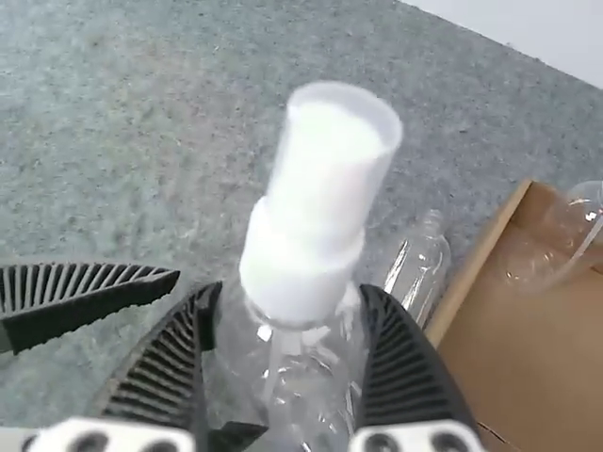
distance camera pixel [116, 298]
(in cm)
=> Depth: 16.2 cm.
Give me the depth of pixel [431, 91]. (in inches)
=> Looks like 17.6 in.
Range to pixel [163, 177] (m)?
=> About 0.344 m.
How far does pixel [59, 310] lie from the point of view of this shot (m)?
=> Pixel [59, 310] sits about 0.149 m away.
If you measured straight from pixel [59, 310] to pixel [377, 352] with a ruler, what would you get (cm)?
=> They're about 11.4 cm apart.
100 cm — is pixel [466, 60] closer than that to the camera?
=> Yes
